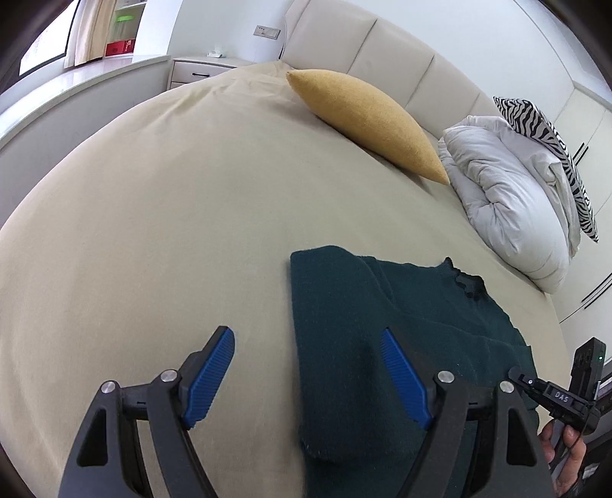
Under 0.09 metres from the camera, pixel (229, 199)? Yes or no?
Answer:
No
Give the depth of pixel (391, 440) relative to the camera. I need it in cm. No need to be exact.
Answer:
12
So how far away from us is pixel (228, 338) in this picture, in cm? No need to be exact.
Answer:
11
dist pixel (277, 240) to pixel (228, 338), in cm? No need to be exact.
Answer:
11
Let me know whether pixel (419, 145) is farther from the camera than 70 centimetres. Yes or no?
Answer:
No
